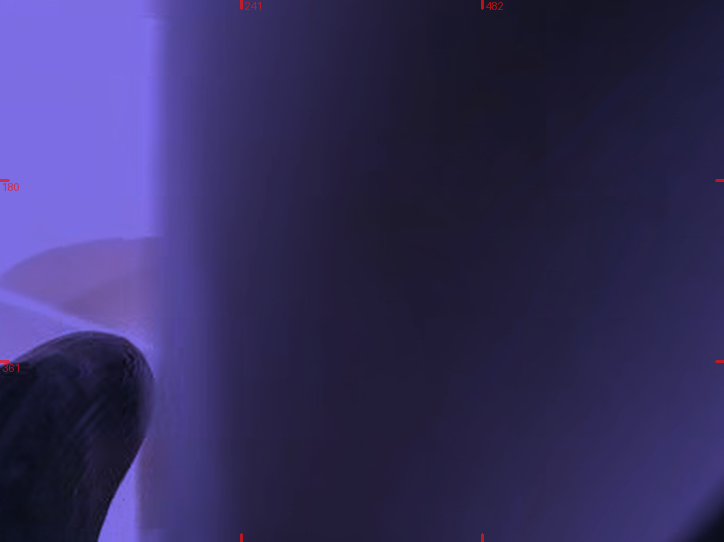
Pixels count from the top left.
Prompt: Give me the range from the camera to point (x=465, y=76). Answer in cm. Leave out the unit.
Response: 6.7

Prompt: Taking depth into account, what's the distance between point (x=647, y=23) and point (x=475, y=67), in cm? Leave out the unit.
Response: 1.5

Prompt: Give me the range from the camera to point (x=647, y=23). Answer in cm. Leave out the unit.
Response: 6.6

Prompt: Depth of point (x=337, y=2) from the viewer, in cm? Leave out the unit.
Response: 7.4

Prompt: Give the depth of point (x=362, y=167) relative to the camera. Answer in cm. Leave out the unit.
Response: 6.9

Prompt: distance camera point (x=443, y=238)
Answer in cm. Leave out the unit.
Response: 6.6

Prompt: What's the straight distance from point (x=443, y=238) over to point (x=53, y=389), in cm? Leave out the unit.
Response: 4.1

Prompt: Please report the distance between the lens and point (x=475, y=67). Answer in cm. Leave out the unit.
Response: 6.6

